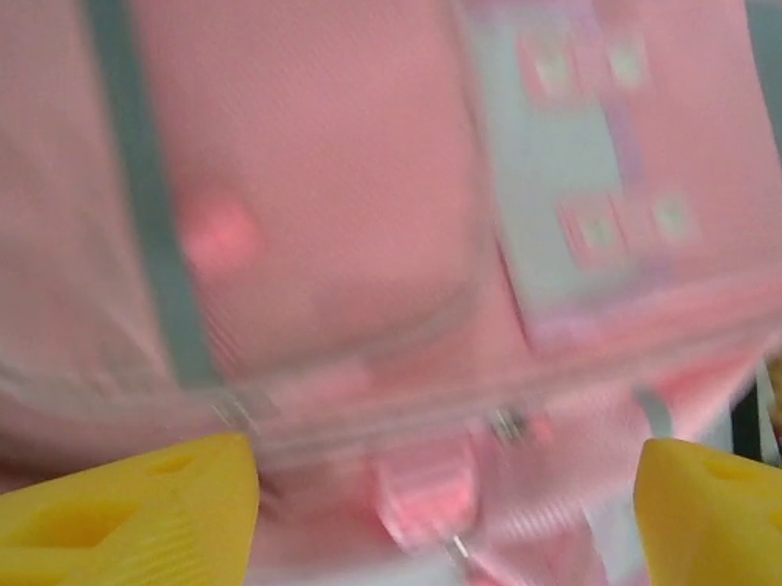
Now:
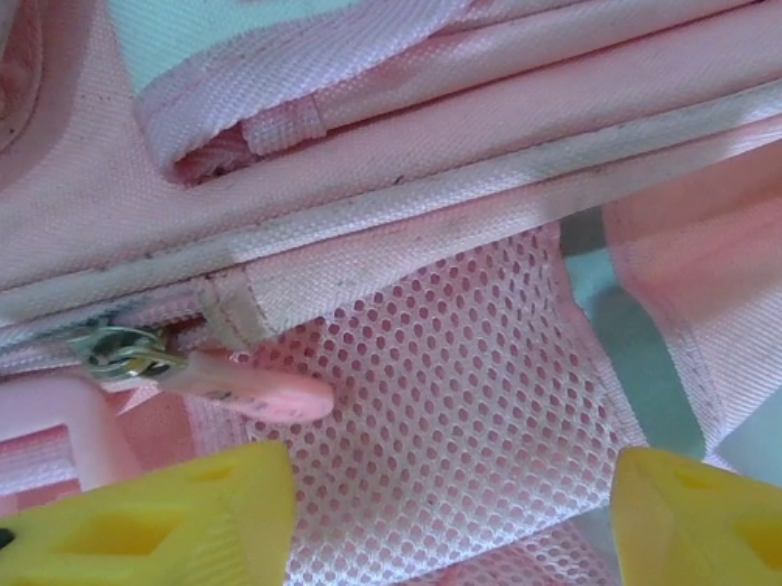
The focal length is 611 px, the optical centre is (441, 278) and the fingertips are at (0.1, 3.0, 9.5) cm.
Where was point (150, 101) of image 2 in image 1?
[548, 313]
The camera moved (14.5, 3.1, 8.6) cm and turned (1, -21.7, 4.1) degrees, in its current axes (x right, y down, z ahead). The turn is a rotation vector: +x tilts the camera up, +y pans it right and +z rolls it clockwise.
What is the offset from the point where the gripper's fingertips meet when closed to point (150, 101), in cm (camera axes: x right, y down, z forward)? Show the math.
Match in image 1: (548, 313)
Lens distortion: small
Without the rotation = (548, 313) rotated by (-1, 21.7, -4.1) degrees = (821, 312)
Parallax in x = 821 - 150 = 671 px
Pixels from centre = 821 - 441 = 380 px
Depth = (focal length · move right - pixels from centre · move ahead) / parallax = (611 · 14.5 - 380 · 8.6) / 671 = (8859.5 - 3268) / 671 = 5591.5 / 671 = 8.3 cm
Right of the camera = (x - centre x) · depth / focal length = (150 - 441) · 8.3 / 611 = -4.0 cm
Down from the camera = (y - centre y) · depth / focal length = (101 - 278) · 8.3 / 611 = -2.4 cm
From the fingertips = (right, down, depth) - fingertips = (-4.0, -2.4, 8.3) - (0.1, 3.0, 9.5) = (-4.1, -5.4, -1.2) cm
Between the fingers? no
